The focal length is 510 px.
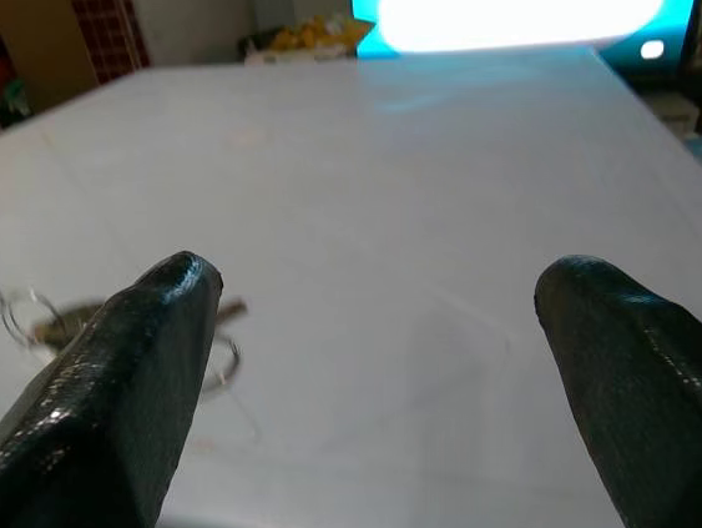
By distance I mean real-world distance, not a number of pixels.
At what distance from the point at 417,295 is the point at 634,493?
20.0 cm

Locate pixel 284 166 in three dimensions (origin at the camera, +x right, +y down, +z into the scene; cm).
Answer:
(-6.0, -8.8, 45.4)

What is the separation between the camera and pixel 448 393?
215mm

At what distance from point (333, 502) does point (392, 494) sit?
0.021 m

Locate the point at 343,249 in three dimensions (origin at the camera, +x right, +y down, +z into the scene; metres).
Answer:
(-0.005, -0.010, 0.322)

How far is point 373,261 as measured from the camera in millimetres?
307

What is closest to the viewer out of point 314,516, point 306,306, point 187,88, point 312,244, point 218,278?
point 218,278

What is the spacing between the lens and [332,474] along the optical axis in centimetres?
18.9

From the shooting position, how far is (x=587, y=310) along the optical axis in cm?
8.6

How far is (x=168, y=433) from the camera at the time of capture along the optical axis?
7.4cm

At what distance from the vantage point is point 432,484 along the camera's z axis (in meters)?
0.182

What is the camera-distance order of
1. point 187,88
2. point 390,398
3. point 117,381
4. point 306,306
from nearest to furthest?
1. point 117,381
2. point 390,398
3. point 306,306
4. point 187,88

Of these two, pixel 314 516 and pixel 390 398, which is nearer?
pixel 314 516

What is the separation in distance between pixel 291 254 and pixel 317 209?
63 millimetres

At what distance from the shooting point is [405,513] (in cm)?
17.4

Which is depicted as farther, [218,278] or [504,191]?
[504,191]

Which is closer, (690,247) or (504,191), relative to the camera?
(690,247)

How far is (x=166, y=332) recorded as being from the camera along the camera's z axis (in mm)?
72

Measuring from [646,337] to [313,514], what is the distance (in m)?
0.141

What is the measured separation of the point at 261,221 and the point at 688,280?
0.261 metres

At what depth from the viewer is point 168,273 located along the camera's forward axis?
0.085 metres

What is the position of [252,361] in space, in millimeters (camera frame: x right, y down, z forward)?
(-47, 46, 242)

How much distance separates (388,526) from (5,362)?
21.5cm
